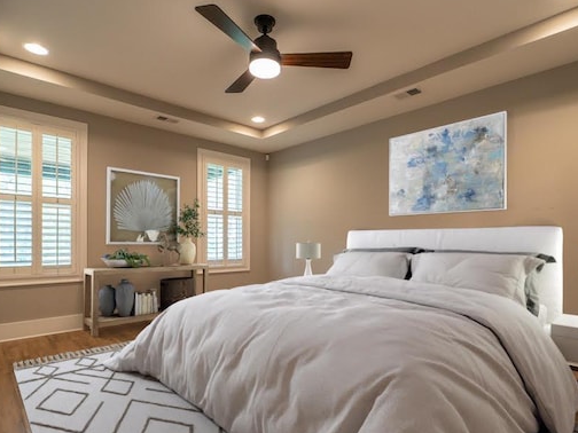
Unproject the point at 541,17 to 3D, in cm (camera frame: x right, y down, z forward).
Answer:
(182, -143, 269)

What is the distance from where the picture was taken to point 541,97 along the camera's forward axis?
319 cm

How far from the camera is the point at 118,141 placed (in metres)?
4.33

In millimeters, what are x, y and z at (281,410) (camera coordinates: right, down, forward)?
(-33, 819, 1440)

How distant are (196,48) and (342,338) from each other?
269 centimetres

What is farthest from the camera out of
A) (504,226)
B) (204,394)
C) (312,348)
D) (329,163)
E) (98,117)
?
(329,163)

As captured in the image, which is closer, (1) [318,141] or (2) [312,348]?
(2) [312,348]

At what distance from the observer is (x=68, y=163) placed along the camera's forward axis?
394cm

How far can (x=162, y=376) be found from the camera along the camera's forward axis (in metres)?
2.26

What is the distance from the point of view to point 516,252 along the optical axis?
3008 millimetres

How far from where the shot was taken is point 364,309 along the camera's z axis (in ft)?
5.81

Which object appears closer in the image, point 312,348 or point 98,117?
point 312,348

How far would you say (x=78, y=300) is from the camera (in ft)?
12.9

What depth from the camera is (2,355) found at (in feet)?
9.75

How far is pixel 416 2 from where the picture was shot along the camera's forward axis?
2.53 m

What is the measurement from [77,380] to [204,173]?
10.7 feet

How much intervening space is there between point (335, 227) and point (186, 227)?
2.02m

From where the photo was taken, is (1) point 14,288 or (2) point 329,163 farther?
(2) point 329,163

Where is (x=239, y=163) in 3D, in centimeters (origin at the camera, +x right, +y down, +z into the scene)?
(-79, -82, 554)

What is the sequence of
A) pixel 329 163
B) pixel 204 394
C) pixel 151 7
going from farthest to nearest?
pixel 329 163 → pixel 151 7 → pixel 204 394

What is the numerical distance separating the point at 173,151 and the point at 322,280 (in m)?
3.06

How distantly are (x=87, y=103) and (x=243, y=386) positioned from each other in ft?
11.8

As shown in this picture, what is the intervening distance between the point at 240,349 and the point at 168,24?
2.43m
